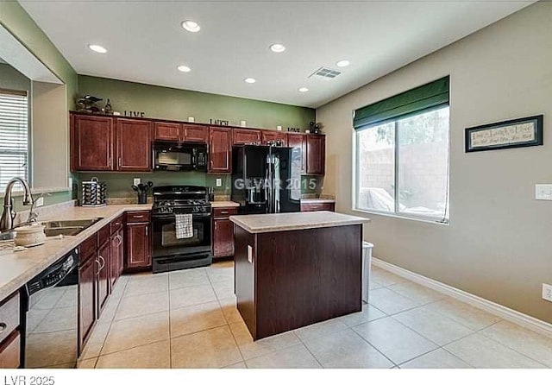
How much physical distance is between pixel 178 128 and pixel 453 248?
4037 millimetres

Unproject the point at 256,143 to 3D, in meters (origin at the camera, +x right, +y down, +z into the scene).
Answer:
(-0.34, -0.85, 4.61)

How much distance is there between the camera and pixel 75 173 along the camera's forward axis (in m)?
3.76

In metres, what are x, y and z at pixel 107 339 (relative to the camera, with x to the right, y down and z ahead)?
(-1.34, 1.17, 2.10)

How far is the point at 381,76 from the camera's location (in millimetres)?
3799

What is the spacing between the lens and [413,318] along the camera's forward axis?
2453mm

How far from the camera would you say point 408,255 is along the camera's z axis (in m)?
3.47

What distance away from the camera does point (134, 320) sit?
2.41 m

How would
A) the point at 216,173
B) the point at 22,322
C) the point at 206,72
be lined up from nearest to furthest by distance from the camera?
the point at 22,322 → the point at 206,72 → the point at 216,173

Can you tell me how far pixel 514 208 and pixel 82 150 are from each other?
5040 millimetres

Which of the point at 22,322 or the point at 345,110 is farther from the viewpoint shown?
the point at 345,110

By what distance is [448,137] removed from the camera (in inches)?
119

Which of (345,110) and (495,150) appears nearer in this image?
(495,150)

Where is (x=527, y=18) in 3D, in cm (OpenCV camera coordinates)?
(220, -152, 230)

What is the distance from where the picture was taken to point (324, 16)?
243cm

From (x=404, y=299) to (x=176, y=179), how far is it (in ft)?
12.1

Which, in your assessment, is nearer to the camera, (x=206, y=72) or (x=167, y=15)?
(x=167, y=15)

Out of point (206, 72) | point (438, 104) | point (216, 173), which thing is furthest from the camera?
point (216, 173)

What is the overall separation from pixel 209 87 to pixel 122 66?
4.09 ft

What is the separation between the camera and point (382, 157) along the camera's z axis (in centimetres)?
400

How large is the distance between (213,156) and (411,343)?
3564 mm

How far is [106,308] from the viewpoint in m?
2.62

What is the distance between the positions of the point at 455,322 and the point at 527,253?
0.88 metres
